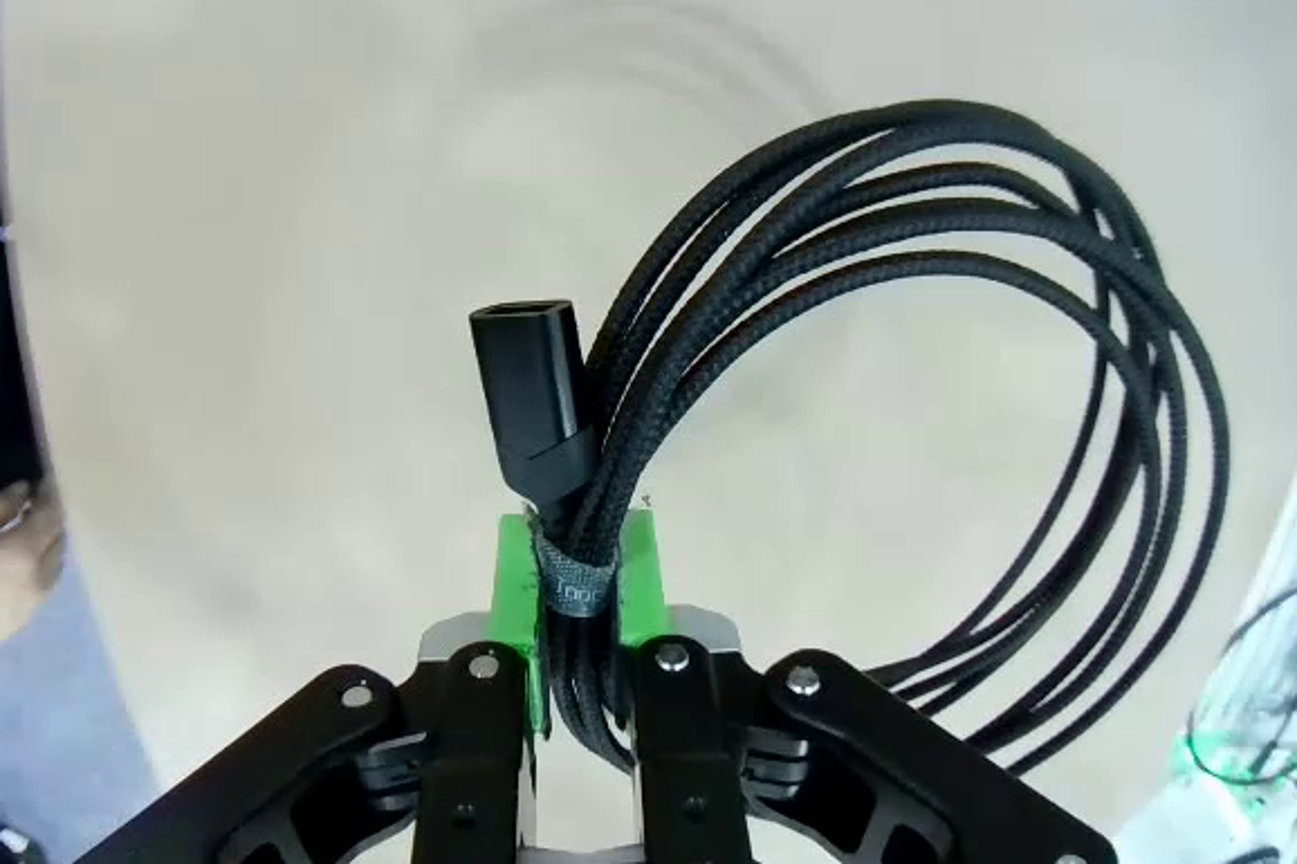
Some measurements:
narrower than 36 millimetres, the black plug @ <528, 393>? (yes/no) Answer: yes
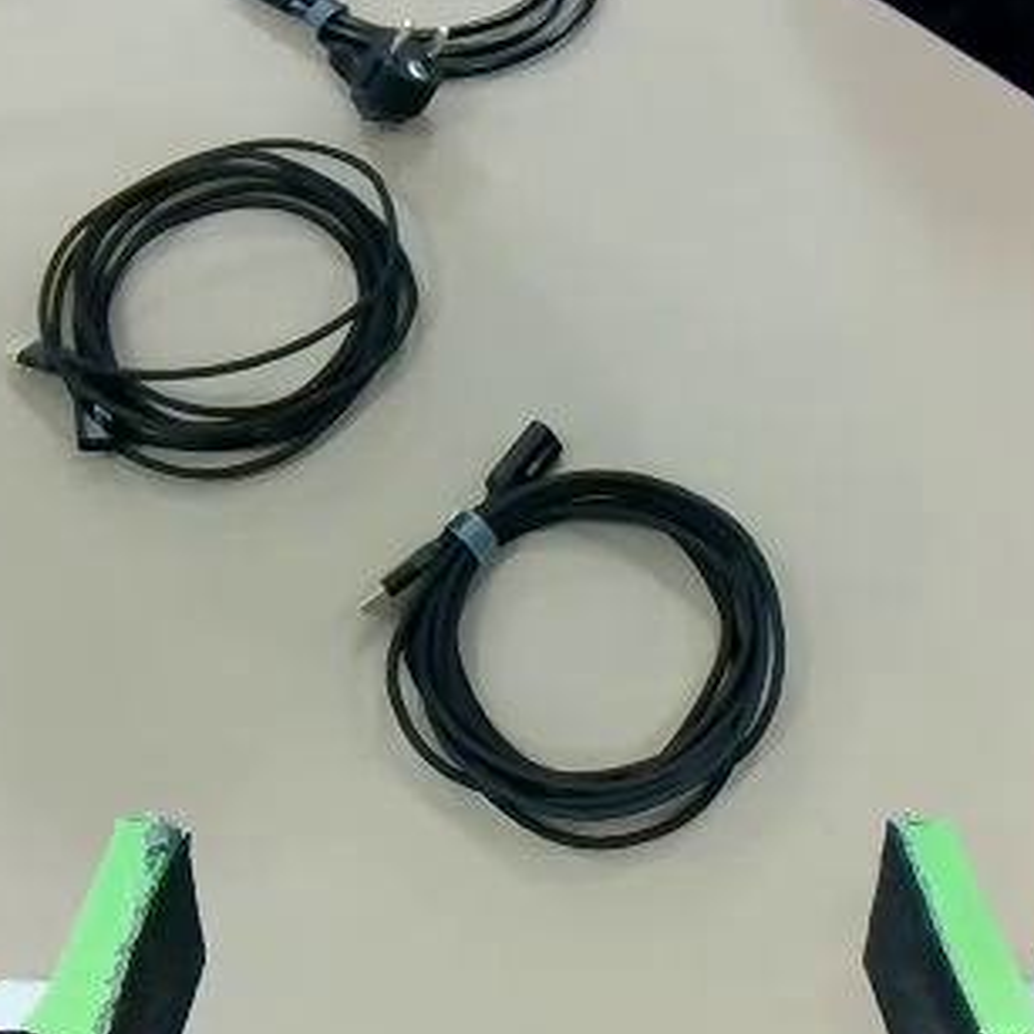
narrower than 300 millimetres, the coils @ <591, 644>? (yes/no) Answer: yes
